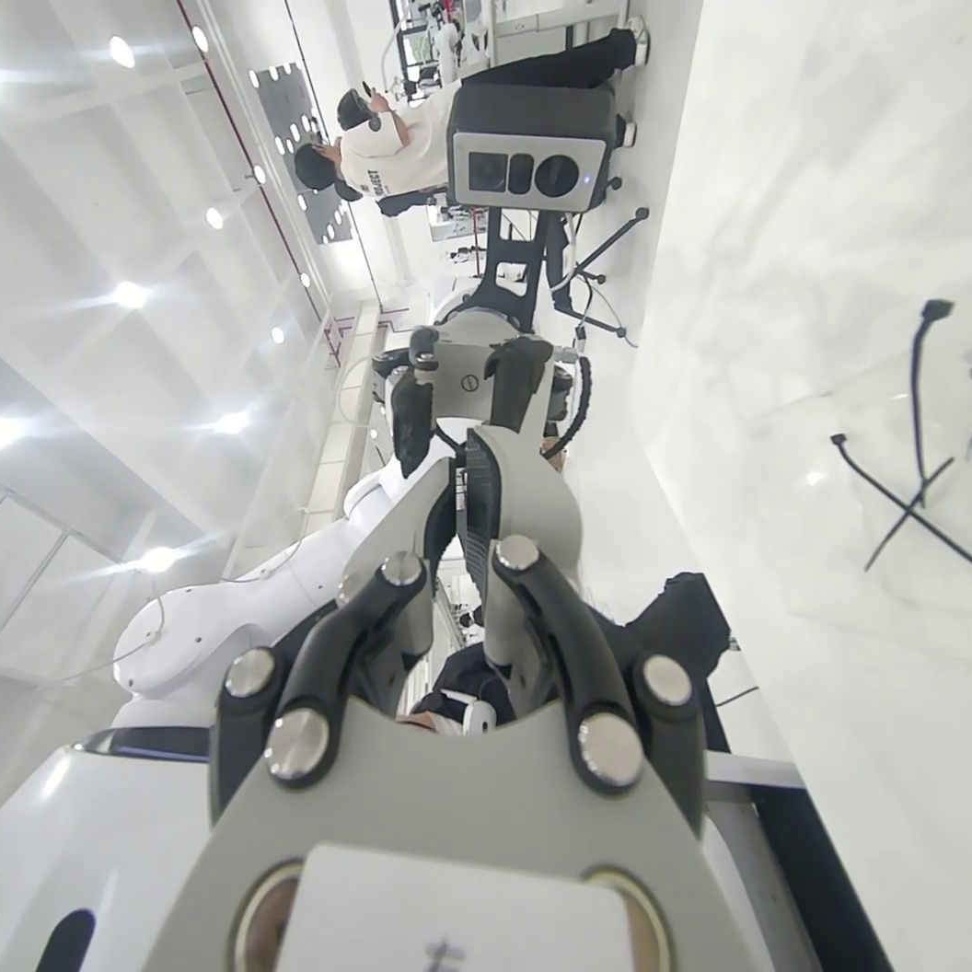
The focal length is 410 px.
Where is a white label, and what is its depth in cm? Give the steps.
Location: (367, 909)
Endpoints: (294, 908), (624, 908)
Span in pixels = 624 - 294 = 330 px
True span ~ 3.7 cm
Depth = focal length * true span / span in pixels = 410 * 3.7 / 330 = 4.6 cm
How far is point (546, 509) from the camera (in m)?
0.097
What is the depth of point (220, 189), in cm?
468.9
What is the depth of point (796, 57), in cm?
19.2
